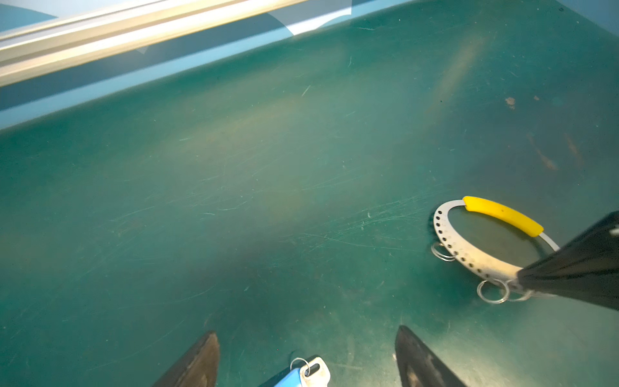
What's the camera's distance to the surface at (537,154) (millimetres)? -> around 281 millimetres
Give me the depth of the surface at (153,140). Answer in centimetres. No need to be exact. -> around 29 centimetres
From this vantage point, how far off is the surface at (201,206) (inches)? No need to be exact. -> around 10 inches
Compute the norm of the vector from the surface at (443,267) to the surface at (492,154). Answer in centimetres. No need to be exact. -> around 17 centimetres
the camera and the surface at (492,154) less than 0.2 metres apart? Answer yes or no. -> no
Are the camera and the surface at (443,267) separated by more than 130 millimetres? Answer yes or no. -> yes
